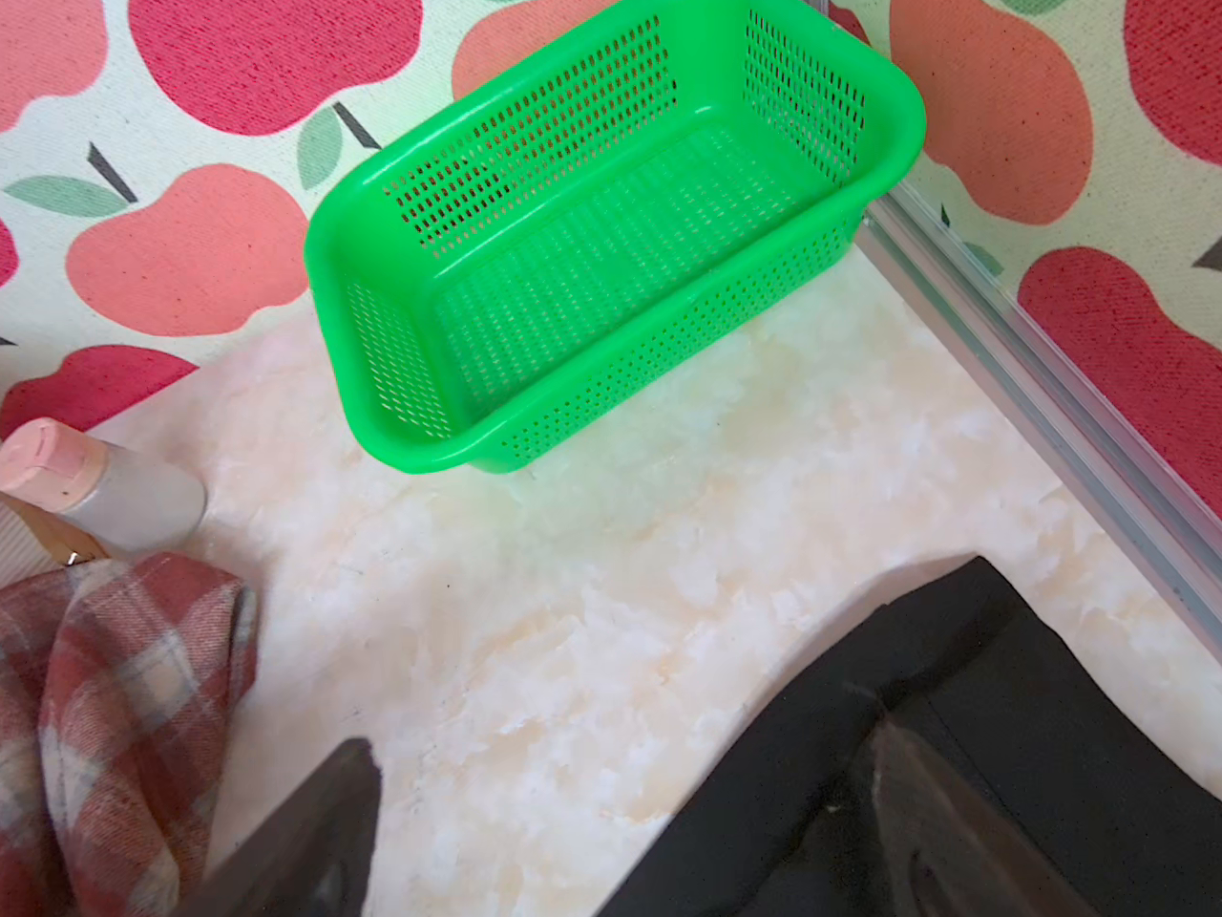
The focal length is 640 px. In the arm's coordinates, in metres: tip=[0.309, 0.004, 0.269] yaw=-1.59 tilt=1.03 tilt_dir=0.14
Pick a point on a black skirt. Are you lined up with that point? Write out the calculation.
Black skirt: pixel (989, 751)
Spot straight below the gripper: (755, 816)
Offset right in the picture ≈ 0.103 m
Offset up in the picture ≈ 0.022 m
Picture right, in the arm's axes = (cos(yaw), sin(yaw)) = (cos(-1.59), sin(-1.59)) = (-0.019, -1.000)
Picture up, in the arm's axes = (-sin(yaw), cos(yaw)) = (1.000, -0.019)
Move = offset right × picture right + offset up × picture up = 0.103 × (-0.019, -1.000) + 0.022 × (1.000, -0.019) = (0.020, -0.103) m
New position = tip + move = (0.309, 0.004) + (0.020, -0.103) = (0.329, -0.099) m
Length of the move = √(0.020² + (-0.103)²) = 0.105 m
Lined up (within 0.02 m)? 0.105 ≥ 0.02, so no
